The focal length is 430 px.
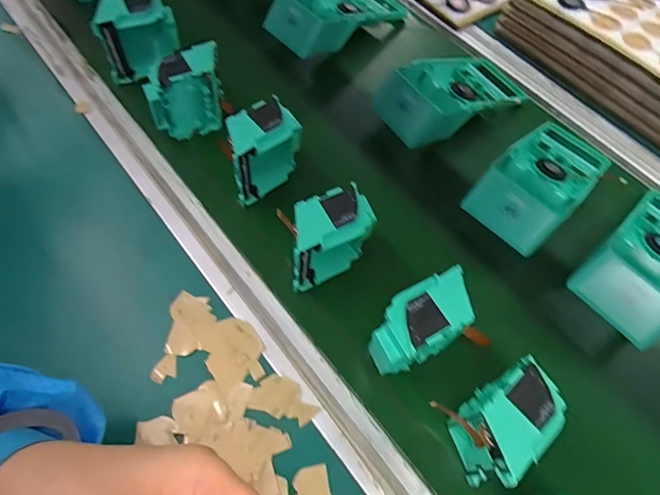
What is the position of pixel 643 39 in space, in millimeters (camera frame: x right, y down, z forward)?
(349, -232, 482)

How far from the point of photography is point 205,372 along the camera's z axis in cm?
33.7

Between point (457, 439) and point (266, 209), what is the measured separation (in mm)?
255

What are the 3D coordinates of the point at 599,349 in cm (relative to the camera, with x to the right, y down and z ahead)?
(24.1, 9.1, 38.7)

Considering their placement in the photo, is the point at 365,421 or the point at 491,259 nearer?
the point at 365,421

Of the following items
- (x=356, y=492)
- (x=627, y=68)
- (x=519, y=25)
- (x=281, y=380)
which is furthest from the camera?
(x=519, y=25)

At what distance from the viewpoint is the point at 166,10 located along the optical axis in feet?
1.511

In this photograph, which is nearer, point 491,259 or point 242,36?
point 491,259

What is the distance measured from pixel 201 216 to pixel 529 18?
47.5 centimetres

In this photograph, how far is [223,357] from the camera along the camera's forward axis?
34.2cm

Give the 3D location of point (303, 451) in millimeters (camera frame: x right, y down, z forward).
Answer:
(-20, 148, 314)

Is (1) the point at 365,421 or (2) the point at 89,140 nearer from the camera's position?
(1) the point at 365,421

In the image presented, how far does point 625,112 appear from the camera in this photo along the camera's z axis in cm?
49.7

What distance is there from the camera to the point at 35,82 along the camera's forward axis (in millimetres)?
465

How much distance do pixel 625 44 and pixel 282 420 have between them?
0.532m

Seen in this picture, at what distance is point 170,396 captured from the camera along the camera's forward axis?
332 mm

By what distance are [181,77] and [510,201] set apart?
12.63 inches

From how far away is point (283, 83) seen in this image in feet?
1.691

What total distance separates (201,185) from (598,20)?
0.490 metres

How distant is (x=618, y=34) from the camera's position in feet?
1.597

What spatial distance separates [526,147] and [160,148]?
1.253ft

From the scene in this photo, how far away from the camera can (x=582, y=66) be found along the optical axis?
1.709 feet

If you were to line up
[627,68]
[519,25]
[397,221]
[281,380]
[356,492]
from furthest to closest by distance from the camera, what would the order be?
[519,25] > [627,68] > [397,221] > [281,380] > [356,492]
